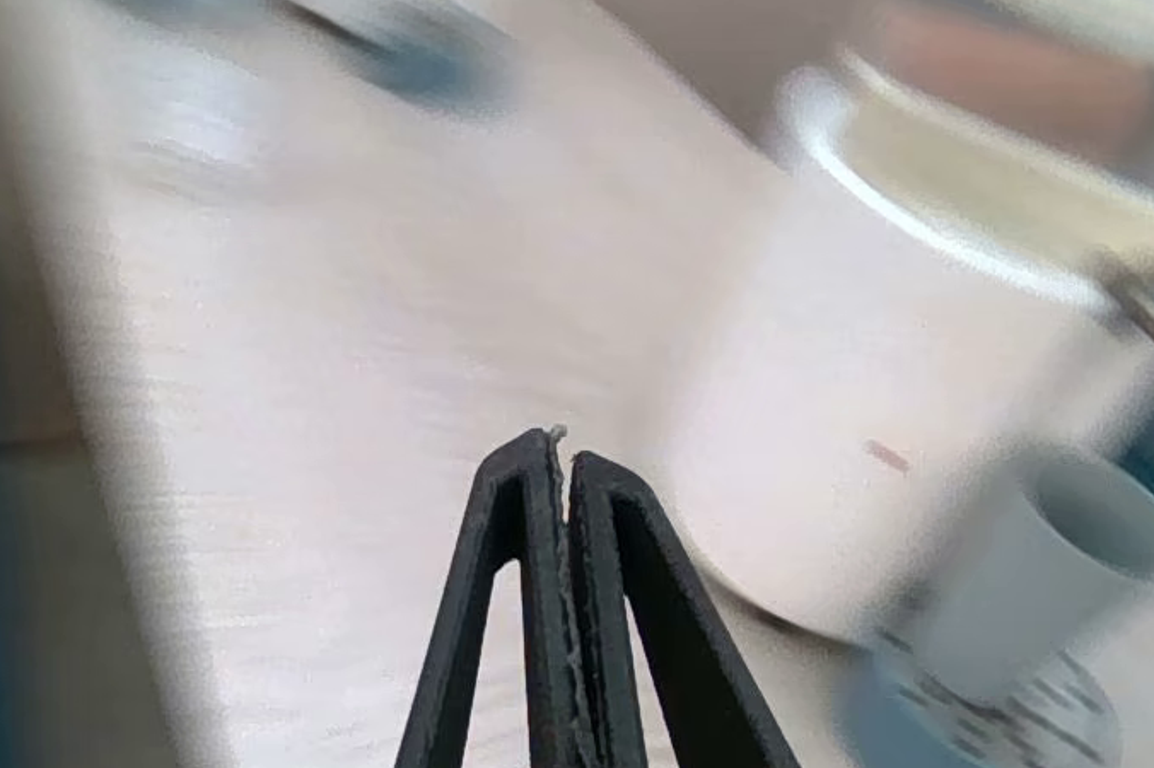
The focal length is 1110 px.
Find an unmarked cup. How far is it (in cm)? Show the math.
Position in the image: (1059, 545)
Edges: (911, 654), (1136, 483)
Span in pixels = sqrt((1136 - 911)^2 + (654 - 483)^2) = 283 px
True span: about 13.0 cm
Depth = focal length * true span / span in pixels = 1110 * 13.0 / 283 = 51.0 cm
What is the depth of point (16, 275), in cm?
142.0
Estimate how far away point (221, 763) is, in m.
0.473
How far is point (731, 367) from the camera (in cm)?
59.1
